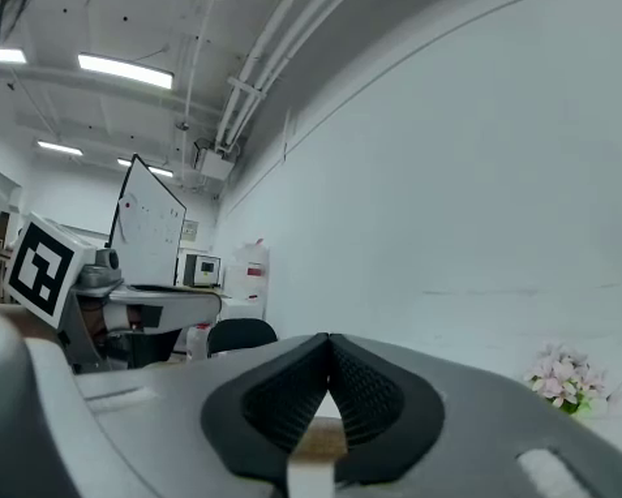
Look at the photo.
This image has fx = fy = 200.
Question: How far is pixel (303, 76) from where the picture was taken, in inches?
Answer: 66.8 inches

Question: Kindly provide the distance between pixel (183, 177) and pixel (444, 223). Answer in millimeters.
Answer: 4974 millimeters

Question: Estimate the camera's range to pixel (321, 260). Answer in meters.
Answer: 0.980 meters

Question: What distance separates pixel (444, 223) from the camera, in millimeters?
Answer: 504 millimeters

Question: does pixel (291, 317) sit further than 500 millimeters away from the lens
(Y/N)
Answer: Y

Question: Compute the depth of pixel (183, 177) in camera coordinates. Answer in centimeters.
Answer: 393.5 centimeters

